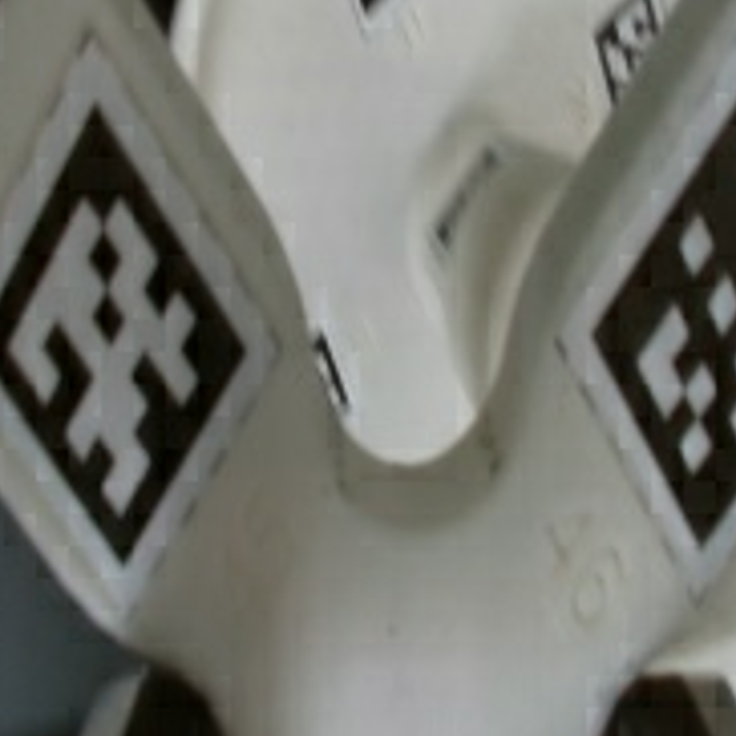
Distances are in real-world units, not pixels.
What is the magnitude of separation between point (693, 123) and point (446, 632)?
0.039 meters

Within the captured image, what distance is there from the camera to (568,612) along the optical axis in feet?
0.237

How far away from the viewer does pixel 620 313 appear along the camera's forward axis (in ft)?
0.212

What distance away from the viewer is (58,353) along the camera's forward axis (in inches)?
2.51

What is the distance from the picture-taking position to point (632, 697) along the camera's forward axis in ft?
0.248

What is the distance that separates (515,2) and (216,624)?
159mm

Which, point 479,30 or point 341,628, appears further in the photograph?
point 479,30

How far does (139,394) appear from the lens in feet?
0.214

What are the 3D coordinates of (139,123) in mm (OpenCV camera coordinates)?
(-21, -13, 60)

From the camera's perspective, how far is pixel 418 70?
0.188 m

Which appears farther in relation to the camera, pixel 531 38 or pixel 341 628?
pixel 531 38

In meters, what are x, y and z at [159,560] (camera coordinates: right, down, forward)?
(-0.023, 0.012, 0.069)

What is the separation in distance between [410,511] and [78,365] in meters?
0.036

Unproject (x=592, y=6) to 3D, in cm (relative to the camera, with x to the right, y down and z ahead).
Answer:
(7.0, -6.3, 20.0)

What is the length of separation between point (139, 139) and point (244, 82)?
12.7cm

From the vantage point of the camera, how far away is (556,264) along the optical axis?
0.067 m

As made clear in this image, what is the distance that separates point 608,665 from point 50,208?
65 mm

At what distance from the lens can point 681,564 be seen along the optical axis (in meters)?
0.071

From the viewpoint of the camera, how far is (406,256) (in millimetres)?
196

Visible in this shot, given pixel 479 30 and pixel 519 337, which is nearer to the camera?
pixel 519 337
